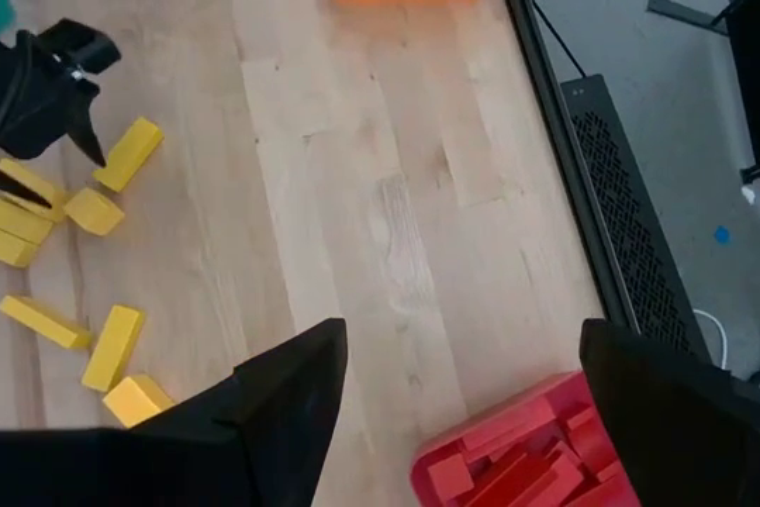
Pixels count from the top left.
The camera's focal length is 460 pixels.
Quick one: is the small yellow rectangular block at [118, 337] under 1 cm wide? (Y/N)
N
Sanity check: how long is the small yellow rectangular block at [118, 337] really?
Approximately 7.6 cm.
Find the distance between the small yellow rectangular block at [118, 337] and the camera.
It's 41.3 cm away.
